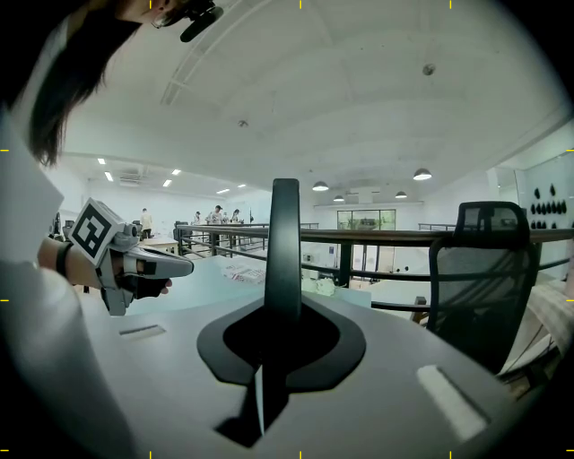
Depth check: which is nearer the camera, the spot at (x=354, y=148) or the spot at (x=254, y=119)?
spot at (x=254, y=119)
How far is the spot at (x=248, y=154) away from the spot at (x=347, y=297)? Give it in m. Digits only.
3.5
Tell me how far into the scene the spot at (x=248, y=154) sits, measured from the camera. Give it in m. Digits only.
3.1
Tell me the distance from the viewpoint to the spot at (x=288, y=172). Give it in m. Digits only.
4.5
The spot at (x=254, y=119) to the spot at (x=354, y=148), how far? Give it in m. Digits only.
2.9
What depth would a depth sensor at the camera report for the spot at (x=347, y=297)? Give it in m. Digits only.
0.5
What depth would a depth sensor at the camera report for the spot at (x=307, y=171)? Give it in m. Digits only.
4.8
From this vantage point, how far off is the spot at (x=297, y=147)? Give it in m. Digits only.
3.5
